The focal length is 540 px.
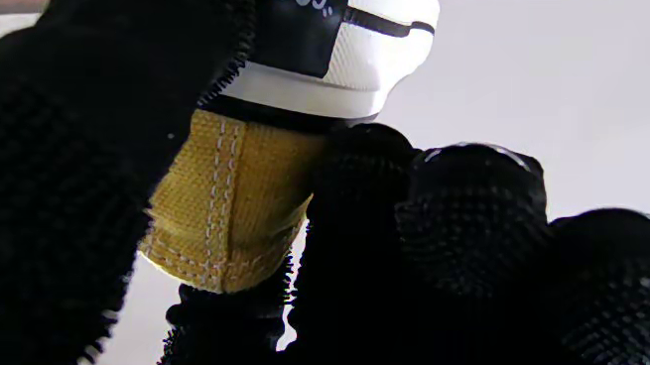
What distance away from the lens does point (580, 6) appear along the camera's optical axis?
1.401 feet

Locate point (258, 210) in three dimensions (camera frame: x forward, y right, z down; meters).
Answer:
(0.123, -0.015, 0.006)

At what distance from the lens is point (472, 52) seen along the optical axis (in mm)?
482

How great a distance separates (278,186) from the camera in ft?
0.401

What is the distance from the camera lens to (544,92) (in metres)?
0.454

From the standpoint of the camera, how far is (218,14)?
0.084 meters

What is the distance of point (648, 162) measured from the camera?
0.424m

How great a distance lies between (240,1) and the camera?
0.290 ft

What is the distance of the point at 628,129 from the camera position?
1.399 feet

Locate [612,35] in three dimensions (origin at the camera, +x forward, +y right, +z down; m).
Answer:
(0.419, 0.227, -0.116)

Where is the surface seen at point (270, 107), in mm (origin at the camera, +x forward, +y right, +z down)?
(116, -12, -16)

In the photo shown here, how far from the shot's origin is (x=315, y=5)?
0.111m
